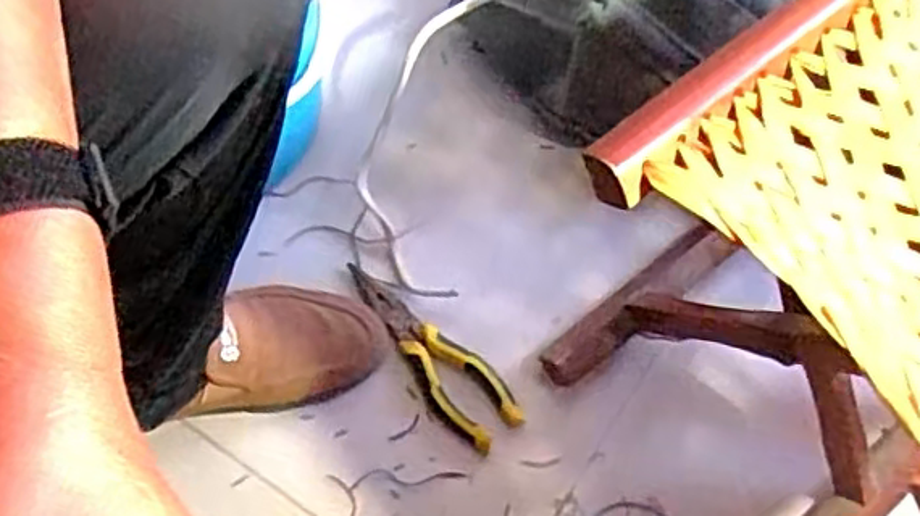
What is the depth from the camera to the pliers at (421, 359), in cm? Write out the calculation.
Edge pixels: (349, 262), (513, 426)
True span across the line of sight ≈ 18.6 cm
Span in pixels = √((513 − 349)² + (426 − 262)²) = 232 px
Focal length ≈ 910 px
Distance = focal length × true span / span in pixels = 910 × 18.6 / 232 = 73.0 cm
